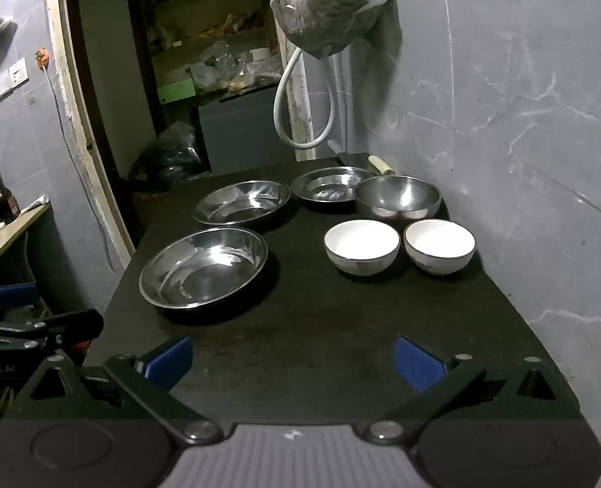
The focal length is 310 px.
Q1. Give me the depth of the white bowls at 361,246. Roughly is fine. Write numbers in words.
A1. fifteen inches

Q2. Give me the depth of point 223,111. Roughly is fine. Write numbers in words.
A2. forty-nine inches

Q3. Give me the depth of point 108,55. Roughly is fine. Write numbers in words.
A3. fifty-nine inches

Q4. Give me the depth of point 485,245. Roughly is fine. Write numbers in words.
A4. thirteen inches

